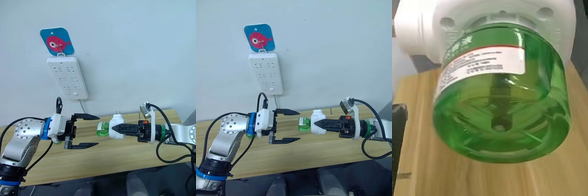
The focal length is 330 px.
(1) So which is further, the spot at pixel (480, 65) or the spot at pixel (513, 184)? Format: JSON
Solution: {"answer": "spot at pixel (513, 184)"}
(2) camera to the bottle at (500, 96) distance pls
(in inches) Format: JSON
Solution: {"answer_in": 4}
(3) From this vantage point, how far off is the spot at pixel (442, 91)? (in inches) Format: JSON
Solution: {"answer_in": 4}
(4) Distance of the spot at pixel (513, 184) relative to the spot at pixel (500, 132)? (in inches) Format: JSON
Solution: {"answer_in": 12}
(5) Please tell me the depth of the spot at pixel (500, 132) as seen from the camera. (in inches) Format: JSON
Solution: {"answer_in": 4}
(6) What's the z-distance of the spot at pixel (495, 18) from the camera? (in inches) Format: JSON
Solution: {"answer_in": 4}
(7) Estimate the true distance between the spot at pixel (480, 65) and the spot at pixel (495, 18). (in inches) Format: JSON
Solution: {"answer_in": 1}
